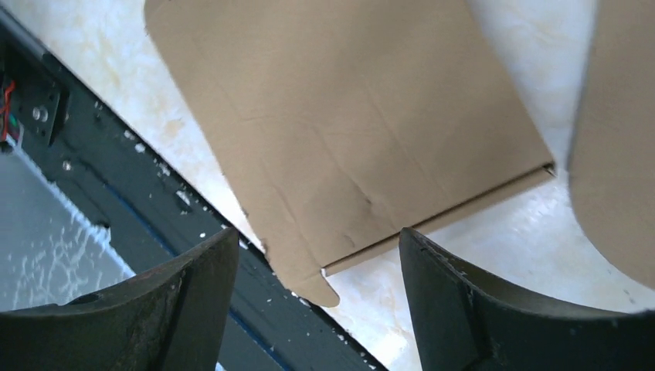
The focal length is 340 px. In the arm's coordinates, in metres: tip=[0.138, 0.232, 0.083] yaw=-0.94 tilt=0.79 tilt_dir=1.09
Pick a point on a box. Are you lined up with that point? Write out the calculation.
Box: pixel (374, 138)
Spot straight below the gripper: (350, 213)
Offset right in the picture ~ 0.013 m
Offset up in the picture ~ 0.041 m
Picture right, in the arm's axes = (cos(yaw), sin(yaw)) = (cos(-0.94), sin(-0.94)) = (0.590, -0.808)
Picture up, in the arm's axes = (-sin(yaw), cos(yaw)) = (0.808, 0.590)
Move = offset right * picture right + offset up * picture up = 0.013 * (0.590, -0.808) + 0.041 * (0.808, 0.590) = (0.041, 0.014) m
New position = tip + move = (0.138, 0.232) + (0.041, 0.014) = (0.179, 0.246) m
Length of the move = sqrt(0.041**2 + 0.014**2) = 0.043 m
Lined up (within 0.02 m)? 0.043 >= 0.02, so no
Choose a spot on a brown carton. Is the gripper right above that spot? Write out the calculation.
Brown carton: pixel (612, 154)
Spot straight below the gripper: (350, 213)
Offset right in the picture ~ 0.122 m
Offset up in the picture ~ 0.036 m
Picture right, in the arm's axes = (cos(yaw), sin(yaw)) = (cos(-0.94), sin(-0.94)) = (0.590, -0.808)
Picture up, in the arm's axes = (-sin(yaw), cos(yaw)) = (0.808, 0.590)
Move = offset right * picture right + offset up * picture up = 0.122 * (0.590, -0.808) + 0.036 * (0.808, 0.590) = (0.101, -0.077) m
New position = tip + move = (0.138, 0.232) + (0.101, -0.077) = (0.239, 0.155) m
Length of the move = sqrt(0.101**2 + (-0.077)**2) = 0.127 m
Lined up (within 0.02 m)? 0.127 >= 0.02, so no
